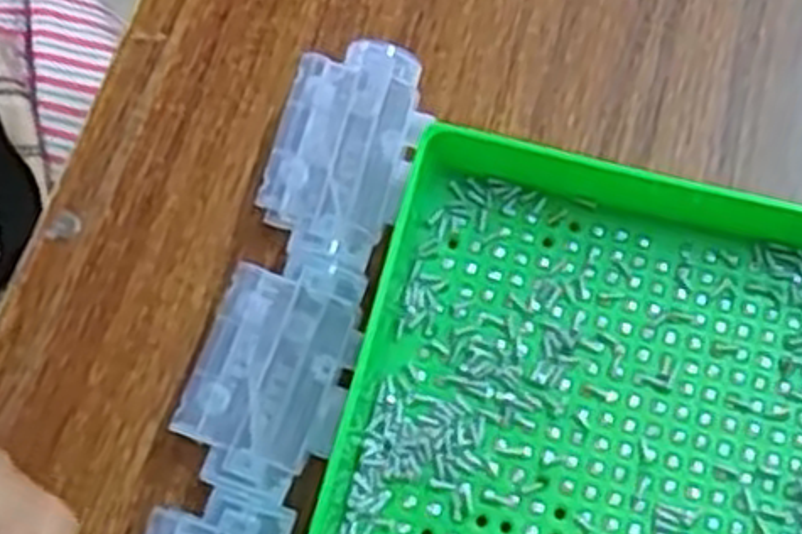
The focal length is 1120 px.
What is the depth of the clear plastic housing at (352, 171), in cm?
34.5
